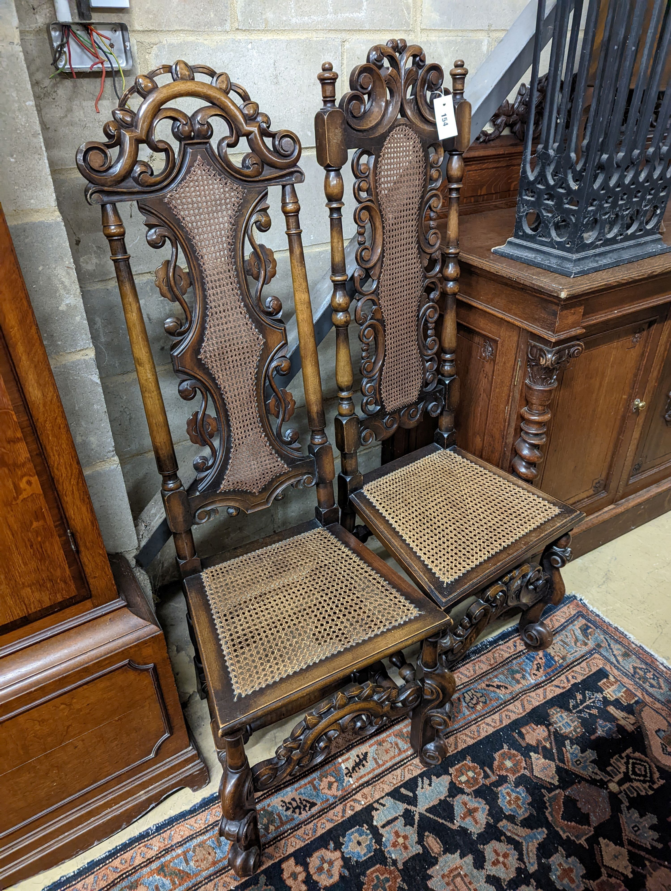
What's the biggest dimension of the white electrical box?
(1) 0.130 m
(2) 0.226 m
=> (1)
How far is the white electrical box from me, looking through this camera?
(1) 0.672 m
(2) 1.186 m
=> (2)
